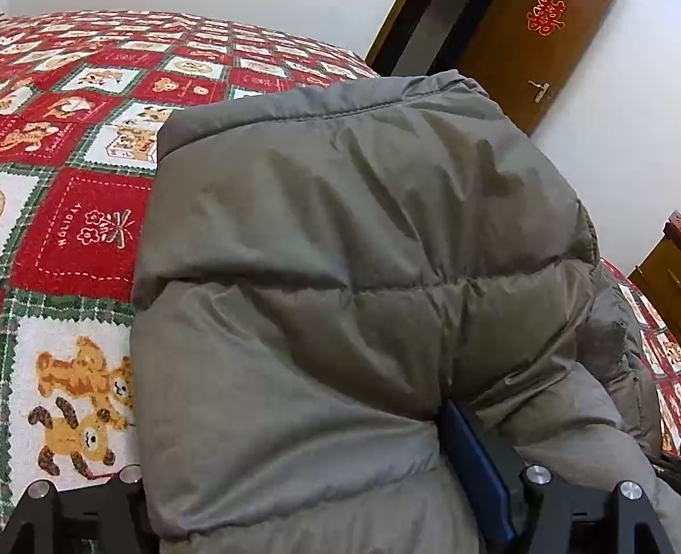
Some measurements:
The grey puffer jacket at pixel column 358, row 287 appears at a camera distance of 0.097 m.
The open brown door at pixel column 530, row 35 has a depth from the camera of 1.712 m.
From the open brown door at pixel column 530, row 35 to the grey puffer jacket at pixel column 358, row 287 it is 2.630 m.
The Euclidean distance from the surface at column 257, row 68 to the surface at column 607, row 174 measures 1.822 m.
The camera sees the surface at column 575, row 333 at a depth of 0.108 m.
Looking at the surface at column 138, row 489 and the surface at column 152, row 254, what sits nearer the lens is the surface at column 138, row 489.
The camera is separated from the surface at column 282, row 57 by 0.605 m.
